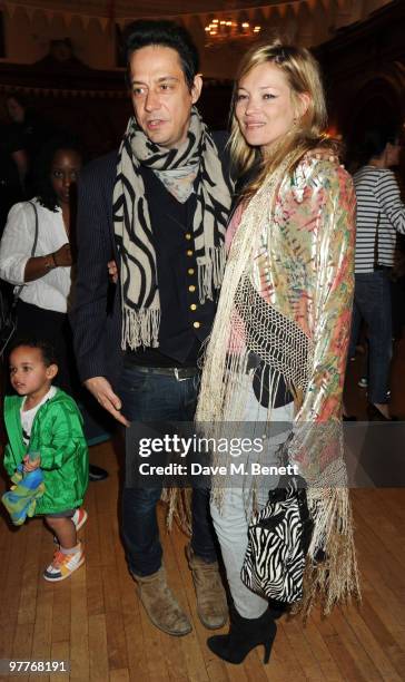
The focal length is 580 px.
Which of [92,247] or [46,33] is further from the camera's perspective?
[46,33]

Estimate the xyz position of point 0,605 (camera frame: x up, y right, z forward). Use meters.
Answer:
(-0.94, -0.72, 2.08)

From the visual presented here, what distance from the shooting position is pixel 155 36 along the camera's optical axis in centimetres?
154

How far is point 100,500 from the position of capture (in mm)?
2783

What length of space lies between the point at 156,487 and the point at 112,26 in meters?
10.3

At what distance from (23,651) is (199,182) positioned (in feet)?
5.14

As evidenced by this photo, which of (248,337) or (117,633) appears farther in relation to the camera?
(117,633)

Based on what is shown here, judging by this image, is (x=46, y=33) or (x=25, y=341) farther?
(x=46, y=33)

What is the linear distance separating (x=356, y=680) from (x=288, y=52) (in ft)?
5.85

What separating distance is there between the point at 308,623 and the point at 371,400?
6.35 ft

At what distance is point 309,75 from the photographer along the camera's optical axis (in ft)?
4.68

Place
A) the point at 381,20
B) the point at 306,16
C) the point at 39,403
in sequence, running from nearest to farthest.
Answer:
1. the point at 39,403
2. the point at 381,20
3. the point at 306,16

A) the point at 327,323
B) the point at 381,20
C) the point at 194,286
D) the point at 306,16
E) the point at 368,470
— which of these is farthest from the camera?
the point at 306,16

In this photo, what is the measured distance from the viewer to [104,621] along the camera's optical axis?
6.59 feet

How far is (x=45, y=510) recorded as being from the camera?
221 cm

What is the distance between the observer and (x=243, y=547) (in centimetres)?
171

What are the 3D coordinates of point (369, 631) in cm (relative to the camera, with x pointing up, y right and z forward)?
(-98, 56, 196)

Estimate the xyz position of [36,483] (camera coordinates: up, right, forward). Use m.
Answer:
(-0.53, -0.62, 2.15)

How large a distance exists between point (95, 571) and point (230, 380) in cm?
116

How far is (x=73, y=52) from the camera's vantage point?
10344 mm

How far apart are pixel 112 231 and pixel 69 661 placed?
135 cm

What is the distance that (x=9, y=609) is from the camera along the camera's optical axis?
206 centimetres

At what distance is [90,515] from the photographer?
266cm
